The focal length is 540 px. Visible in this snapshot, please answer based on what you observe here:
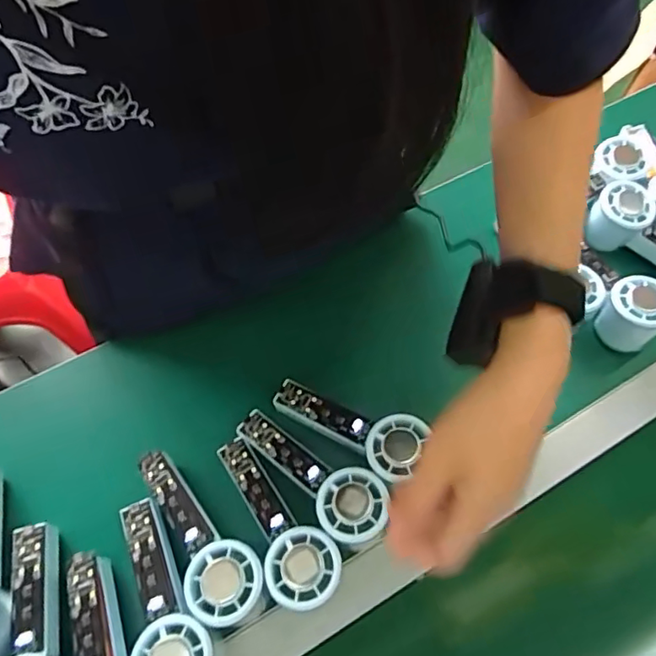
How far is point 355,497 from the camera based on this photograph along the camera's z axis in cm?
41.9

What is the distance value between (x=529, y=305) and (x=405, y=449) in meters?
0.197

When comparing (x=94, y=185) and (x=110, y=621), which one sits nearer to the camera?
(x=94, y=185)

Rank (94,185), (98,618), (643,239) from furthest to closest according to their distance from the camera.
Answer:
(643,239) → (98,618) → (94,185)

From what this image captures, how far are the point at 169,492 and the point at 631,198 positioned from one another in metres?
0.528

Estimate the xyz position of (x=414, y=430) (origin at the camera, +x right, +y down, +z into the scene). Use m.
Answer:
(0.071, 0.084, 0.443)

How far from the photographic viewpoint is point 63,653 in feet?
1.374

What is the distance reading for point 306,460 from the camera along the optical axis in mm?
450

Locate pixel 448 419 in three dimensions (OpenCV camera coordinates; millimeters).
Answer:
(65, 49, 290)

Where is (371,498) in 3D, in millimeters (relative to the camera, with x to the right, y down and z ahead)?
(34, 133, 422)

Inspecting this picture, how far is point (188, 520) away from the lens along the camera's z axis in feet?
1.425

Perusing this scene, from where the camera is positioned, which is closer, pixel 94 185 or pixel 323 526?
pixel 94 185

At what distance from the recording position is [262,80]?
0.702 ft

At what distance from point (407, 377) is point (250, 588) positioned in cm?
22.3

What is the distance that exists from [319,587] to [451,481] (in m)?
0.173

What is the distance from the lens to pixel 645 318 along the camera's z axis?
1.579 feet

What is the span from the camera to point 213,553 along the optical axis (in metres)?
0.410

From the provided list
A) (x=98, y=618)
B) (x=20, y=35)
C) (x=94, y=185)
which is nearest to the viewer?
(x=20, y=35)

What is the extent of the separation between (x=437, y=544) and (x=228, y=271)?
9.58 inches

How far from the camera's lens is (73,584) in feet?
1.366

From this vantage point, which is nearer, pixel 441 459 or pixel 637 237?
pixel 441 459

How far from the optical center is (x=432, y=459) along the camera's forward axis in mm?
291

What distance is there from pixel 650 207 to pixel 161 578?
1.849 ft
